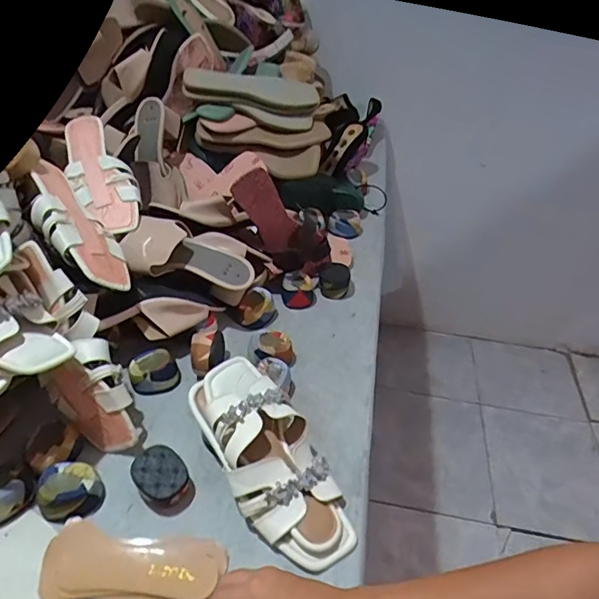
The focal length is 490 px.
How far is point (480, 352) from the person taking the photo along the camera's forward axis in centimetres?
174.7

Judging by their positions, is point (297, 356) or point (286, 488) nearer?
point (286, 488)

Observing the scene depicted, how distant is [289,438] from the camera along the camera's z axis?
559 mm

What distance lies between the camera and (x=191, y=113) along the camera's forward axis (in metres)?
0.833

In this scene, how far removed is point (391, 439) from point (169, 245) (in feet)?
3.452

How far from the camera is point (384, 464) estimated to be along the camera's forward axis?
1412mm

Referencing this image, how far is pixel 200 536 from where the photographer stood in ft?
1.663

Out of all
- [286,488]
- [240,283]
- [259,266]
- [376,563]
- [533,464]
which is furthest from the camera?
[533,464]

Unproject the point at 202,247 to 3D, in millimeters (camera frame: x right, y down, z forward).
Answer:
(-138, -75, 701)

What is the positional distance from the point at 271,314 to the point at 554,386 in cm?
132.6

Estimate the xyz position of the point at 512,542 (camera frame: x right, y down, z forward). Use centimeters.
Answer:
(55.8, 63.7, 128.5)

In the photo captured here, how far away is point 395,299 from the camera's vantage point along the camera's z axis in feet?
5.635

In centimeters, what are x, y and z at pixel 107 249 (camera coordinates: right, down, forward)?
(-23.9, -6.2, 61.1)

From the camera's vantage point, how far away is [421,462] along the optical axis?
144.3cm

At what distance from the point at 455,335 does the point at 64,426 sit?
1.520 metres

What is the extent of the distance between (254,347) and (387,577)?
2.915 ft

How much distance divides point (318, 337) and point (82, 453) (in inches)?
13.77

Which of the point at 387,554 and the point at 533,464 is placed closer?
the point at 387,554

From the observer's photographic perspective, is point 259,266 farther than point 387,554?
No

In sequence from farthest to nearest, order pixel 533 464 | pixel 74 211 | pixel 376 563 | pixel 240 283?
pixel 533 464 → pixel 376 563 → pixel 240 283 → pixel 74 211

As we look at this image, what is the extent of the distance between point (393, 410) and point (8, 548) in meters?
1.188

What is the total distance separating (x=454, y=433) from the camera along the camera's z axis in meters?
1.535

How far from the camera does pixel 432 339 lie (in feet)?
6.199
